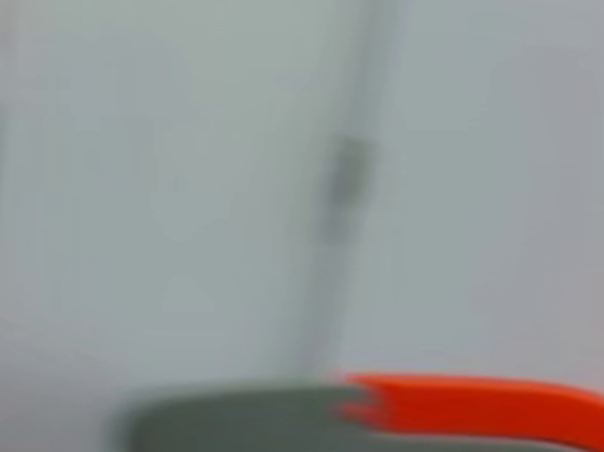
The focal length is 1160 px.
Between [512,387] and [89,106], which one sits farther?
[89,106]

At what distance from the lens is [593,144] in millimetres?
531

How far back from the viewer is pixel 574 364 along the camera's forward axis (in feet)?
1.765

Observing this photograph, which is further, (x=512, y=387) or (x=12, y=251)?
(x=12, y=251)

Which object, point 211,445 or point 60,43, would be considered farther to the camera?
point 60,43

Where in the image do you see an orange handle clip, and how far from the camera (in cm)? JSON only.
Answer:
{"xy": [568, 429], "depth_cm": 50.4}

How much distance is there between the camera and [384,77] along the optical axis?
0.673m

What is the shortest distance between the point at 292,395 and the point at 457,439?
0.082 meters

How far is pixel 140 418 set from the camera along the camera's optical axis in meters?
0.422

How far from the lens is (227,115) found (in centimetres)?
72.8

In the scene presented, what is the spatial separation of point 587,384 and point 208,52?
12.23 inches

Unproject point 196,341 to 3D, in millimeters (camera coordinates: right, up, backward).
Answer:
(-71, -79, -787)

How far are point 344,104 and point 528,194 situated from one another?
0.581 feet

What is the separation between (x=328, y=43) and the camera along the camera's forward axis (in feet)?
2.373

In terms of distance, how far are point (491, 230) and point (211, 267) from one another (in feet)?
0.784

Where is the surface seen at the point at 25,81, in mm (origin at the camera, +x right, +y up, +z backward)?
(-165, 86, -682)

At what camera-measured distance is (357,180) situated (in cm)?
69.6

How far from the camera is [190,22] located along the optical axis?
0.697m
